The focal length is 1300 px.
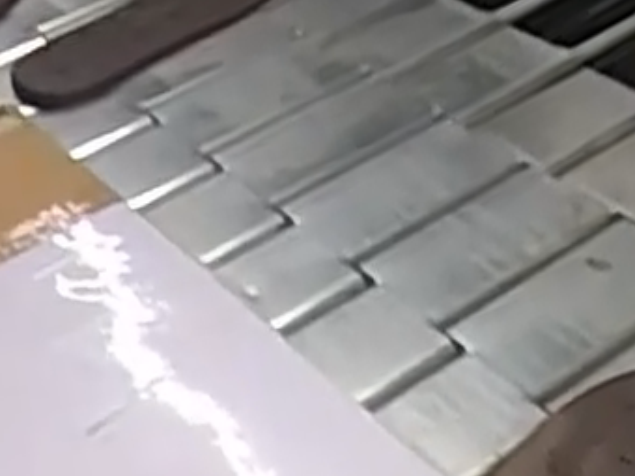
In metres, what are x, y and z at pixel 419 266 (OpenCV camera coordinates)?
(0.051, 0.014, 0.666)

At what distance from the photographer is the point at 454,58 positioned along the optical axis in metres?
0.805

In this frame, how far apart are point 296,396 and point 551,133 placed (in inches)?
10.80

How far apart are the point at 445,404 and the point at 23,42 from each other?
418 millimetres

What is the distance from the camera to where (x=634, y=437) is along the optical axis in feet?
1.854

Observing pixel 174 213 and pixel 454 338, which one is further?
pixel 174 213

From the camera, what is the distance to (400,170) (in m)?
0.731

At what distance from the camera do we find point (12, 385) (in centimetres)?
55.4

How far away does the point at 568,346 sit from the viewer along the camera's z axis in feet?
2.040

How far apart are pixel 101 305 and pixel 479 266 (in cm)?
19.9

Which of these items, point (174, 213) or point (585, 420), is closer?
point (585, 420)

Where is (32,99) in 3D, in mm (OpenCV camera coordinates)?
(-178, -86, 795)

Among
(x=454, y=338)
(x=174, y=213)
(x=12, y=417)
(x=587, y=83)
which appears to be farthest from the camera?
(x=587, y=83)

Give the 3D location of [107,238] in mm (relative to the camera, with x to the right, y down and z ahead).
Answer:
(-100, 0, 613)

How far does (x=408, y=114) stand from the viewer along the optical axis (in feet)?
2.534

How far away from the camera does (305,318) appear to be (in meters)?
0.641

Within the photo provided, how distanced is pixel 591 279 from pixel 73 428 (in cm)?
27.3

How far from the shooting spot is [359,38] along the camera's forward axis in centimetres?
83.3

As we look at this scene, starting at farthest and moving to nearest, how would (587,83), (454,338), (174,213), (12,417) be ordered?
(587,83) → (174,213) → (454,338) → (12,417)

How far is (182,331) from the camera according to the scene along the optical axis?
0.577 meters

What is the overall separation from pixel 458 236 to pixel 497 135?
0.095m

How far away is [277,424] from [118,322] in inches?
3.31

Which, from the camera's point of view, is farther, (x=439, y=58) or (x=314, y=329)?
(x=439, y=58)
